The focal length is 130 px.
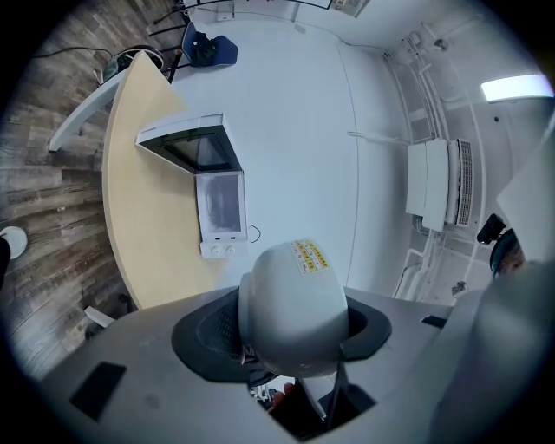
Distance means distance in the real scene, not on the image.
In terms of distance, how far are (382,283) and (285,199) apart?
2.034 m

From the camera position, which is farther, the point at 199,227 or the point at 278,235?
the point at 278,235

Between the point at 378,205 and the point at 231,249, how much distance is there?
160.9cm

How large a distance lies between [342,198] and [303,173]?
0.471 meters

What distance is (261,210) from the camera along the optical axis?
115.2 centimetres

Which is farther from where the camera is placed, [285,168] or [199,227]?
[285,168]

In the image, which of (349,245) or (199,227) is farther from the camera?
(349,245)

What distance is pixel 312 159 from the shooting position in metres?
1.115

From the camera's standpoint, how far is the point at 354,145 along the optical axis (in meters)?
1.136

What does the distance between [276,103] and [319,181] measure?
2.737 ft

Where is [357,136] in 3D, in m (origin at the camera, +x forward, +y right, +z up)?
(1.119, 0.826, 0.881)

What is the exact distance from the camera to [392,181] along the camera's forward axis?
4.238ft

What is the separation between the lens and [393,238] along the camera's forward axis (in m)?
1.468

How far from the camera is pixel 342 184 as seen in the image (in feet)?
3.961

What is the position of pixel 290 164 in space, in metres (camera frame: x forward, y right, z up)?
(1.100, 0.103, 0.493)

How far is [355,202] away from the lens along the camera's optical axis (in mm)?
1270

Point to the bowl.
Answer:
[290,295]

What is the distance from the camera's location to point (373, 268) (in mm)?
1511
